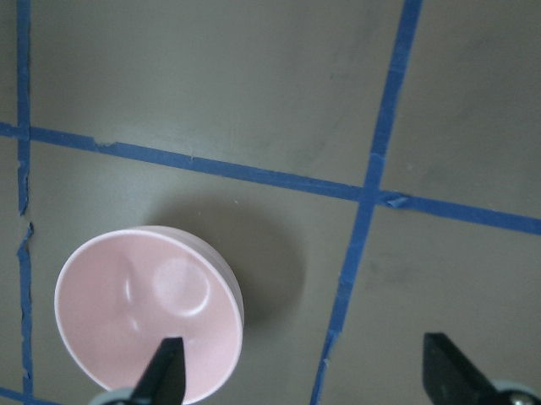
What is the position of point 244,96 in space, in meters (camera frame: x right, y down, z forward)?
(-0.017, -0.067, 0.244)

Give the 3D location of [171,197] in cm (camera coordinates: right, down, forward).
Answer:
(-6.9, -0.5, 27.1)

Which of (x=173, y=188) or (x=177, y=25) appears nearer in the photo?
(x=177, y=25)

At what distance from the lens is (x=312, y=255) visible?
0.866ft

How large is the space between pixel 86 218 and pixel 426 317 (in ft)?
0.816

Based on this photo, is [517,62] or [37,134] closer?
[517,62]

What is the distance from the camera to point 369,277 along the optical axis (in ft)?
0.857

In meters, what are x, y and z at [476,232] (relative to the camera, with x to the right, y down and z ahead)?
(0.127, 0.018, 0.242)

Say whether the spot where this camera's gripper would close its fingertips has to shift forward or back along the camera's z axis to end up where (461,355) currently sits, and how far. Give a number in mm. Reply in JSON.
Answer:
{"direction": "back", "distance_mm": 34}

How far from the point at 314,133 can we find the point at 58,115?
0.175 metres

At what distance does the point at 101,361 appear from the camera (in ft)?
0.859

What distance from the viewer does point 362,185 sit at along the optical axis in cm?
24.6

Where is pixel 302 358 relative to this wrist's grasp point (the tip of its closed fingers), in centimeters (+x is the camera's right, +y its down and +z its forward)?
(1.0, 5.5, 12.5)

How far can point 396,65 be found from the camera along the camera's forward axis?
22.6cm

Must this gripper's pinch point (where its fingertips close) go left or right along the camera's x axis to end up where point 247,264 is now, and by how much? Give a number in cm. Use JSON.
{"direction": "left", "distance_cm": 2.9}

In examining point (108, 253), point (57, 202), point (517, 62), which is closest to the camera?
point (517, 62)

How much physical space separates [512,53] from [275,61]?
132 mm

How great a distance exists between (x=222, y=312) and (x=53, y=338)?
0.157m

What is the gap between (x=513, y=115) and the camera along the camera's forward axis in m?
0.222

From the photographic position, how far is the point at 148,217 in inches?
10.95

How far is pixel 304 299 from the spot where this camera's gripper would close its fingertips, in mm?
114

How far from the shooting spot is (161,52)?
0.246 meters

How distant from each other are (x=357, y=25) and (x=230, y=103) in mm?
88

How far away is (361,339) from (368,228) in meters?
0.082

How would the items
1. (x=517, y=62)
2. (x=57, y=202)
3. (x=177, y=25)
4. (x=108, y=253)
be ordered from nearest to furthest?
(x=517, y=62), (x=177, y=25), (x=108, y=253), (x=57, y=202)

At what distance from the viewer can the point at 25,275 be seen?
12.17 inches
